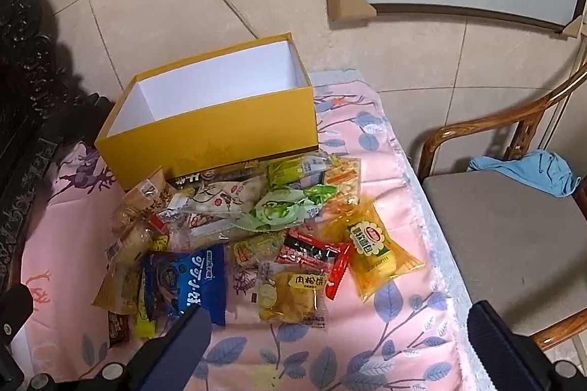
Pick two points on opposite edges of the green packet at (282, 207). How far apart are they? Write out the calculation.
Real size ≈ 12.0 cm
Edges: (234, 222), (335, 193)
Size in the image = √((335 - 234)² + (222 - 193)²) = 105 px
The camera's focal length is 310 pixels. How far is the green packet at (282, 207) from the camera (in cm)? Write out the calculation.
Depth = focal length × real size / size in the image = 310 × 12.0 / 105 = 35.4 cm
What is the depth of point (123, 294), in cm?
29.1
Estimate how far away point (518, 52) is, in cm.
64.3
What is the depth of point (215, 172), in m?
0.404
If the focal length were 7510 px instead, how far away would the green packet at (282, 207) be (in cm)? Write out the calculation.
Depth = focal length × real size / size in the image = 7510 × 12.0 / 105 = 858.3 cm
